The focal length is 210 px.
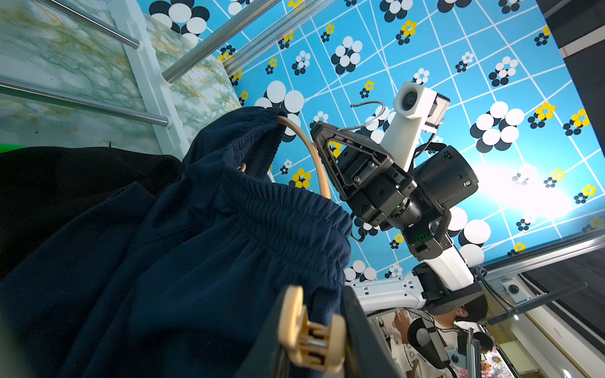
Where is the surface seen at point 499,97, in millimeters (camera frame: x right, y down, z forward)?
(571, -229, 646)

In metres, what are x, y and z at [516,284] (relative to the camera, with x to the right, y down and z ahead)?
(0.605, 0.298, 0.628)

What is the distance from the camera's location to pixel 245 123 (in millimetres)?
242

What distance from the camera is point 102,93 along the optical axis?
35.1cm

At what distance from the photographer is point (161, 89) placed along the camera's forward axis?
16.11 inches

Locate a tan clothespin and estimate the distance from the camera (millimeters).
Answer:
(311, 340), 65 millimeters

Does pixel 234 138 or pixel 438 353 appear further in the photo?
pixel 438 353

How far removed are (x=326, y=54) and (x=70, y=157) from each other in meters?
0.747

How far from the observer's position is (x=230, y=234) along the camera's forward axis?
0.171 metres

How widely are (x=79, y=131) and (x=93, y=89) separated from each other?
8.4 cm

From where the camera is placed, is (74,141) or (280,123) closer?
(280,123)

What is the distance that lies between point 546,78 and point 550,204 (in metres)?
0.349

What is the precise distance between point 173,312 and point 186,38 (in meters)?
0.746

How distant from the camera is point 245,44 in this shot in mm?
778

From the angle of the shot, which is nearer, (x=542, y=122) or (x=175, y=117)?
(x=175, y=117)

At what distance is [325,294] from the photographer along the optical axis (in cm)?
12.0

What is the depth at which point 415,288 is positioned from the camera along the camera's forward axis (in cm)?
47.3

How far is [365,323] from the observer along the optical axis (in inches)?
2.64
